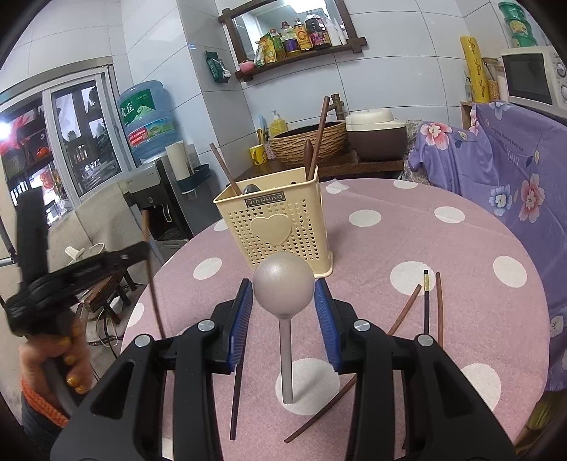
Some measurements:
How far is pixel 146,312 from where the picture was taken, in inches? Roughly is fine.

14 in.

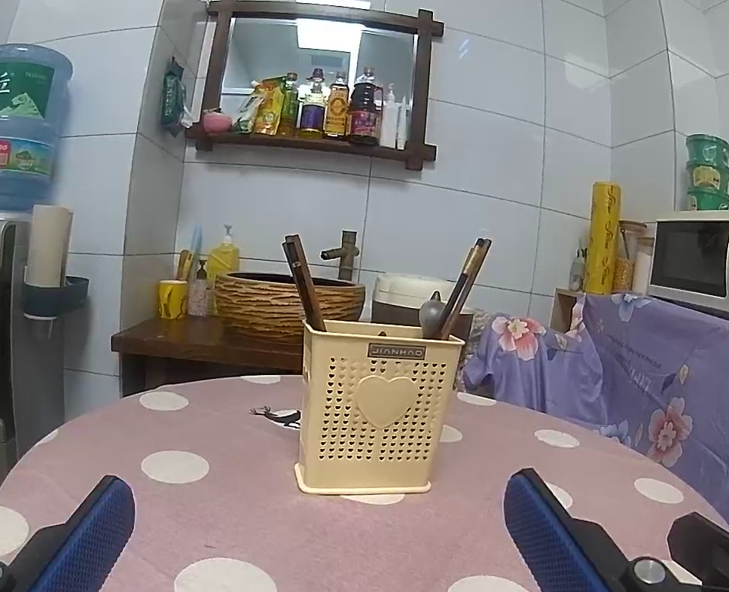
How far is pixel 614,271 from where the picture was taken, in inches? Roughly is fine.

52 in.

